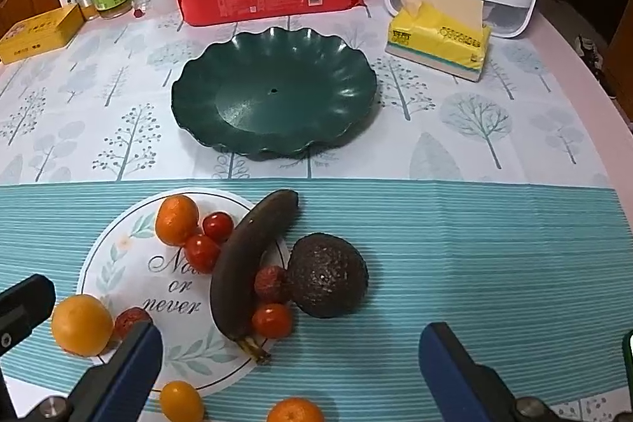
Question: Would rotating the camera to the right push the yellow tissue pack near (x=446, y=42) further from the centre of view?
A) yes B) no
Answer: B)

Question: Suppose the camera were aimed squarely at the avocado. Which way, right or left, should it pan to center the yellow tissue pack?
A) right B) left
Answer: A)

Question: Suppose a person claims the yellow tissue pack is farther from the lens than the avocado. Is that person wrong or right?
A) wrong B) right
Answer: B)

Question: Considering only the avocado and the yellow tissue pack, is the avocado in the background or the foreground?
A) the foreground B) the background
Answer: A)

